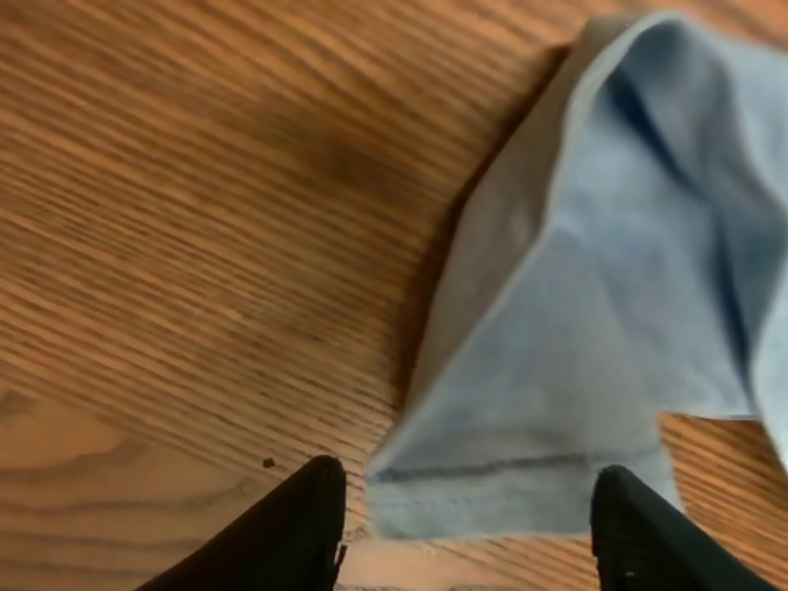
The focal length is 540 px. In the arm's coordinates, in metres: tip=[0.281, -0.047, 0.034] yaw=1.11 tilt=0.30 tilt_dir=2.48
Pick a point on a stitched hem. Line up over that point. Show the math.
Stitched hem: at (496, 476)
Where the gripper would land: (463, 441)
Error right in the picture ~ 0.007 m
Error up in the picture ~ -0.007 m
Picture right, in the arm's axes = (cos(yaw), sin(yaw)) = (cos(1.11), sin(1.11)) = (0.445, 0.896)
Picture up, in the arm's axes = (-sin(yaw), cos(yaw)) = (-0.896, 0.445)
Move = error right * picture right + error up * picture up = 0.007 * (0.445, 0.896) + (-0.007) * (-0.896, 0.445) = (0.009, 0.003) m
New position = tip + move = (0.281, -0.047) + (0.009, 0.003) = (0.290, -0.044) m
Distance to move = sqrt(0.009**2 + 0.003**2) = 0.009 m
Lined up already (within 0.02 m)? 0.009 < 0.02, so yes
